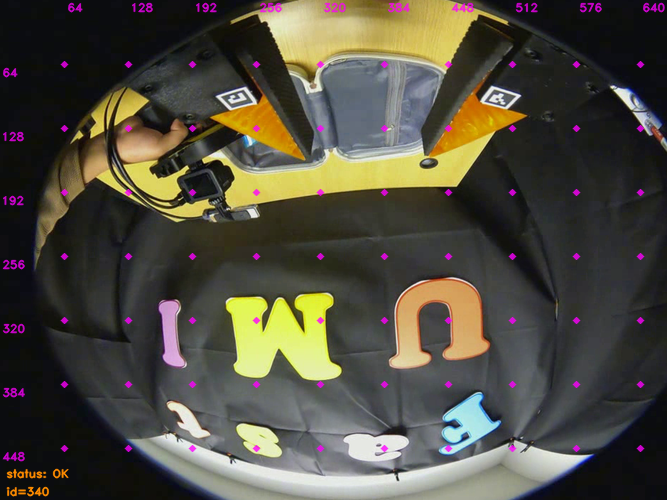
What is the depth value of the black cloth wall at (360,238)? About 61.6 cm.
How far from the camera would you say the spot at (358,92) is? About 25.7 cm.
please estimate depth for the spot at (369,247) About 60.8 cm.
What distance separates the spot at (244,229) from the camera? About 66.6 cm.
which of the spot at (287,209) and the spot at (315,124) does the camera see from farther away The spot at (287,209).
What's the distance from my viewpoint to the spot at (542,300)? About 46.6 cm.
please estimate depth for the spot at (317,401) About 52.7 cm.
